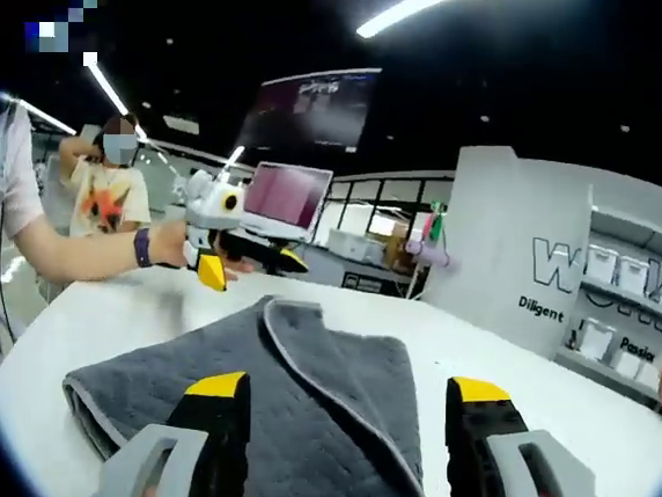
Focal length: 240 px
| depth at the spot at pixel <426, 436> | 0.178 m |
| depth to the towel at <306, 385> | 0.194 m |
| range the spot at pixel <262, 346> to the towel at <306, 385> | 0.067 m |
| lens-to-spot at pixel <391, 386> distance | 0.232 m |
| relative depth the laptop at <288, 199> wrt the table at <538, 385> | 0.553 m |
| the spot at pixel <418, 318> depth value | 0.714 m |
